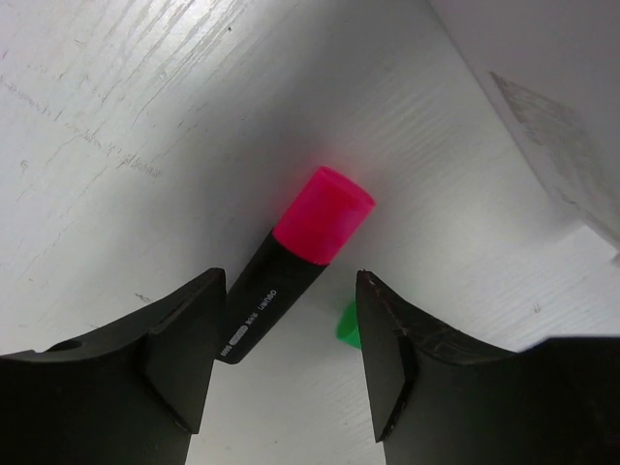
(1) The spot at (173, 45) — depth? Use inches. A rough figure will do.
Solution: 5
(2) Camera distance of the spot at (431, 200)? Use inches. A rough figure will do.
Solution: 6
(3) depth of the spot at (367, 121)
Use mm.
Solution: 138
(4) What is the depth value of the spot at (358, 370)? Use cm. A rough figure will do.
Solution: 21
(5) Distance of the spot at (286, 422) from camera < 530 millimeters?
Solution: yep
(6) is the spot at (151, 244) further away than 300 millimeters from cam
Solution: nope
